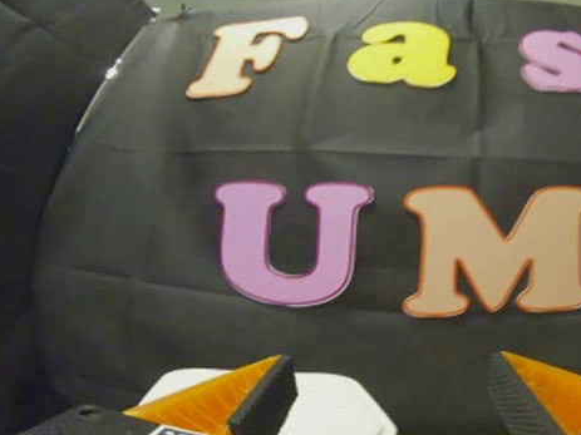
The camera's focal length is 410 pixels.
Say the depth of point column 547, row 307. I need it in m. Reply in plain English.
It's 0.551 meters away.
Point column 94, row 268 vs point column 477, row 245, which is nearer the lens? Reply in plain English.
It looks like point column 477, row 245 is nearer.
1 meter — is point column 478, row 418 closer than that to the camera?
Yep.
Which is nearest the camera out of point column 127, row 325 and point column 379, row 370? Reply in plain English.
The nearer one is point column 379, row 370.
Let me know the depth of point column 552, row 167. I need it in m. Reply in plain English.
0.594 meters, roughly.
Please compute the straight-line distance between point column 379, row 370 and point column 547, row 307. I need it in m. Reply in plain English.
Approximately 0.318 meters.
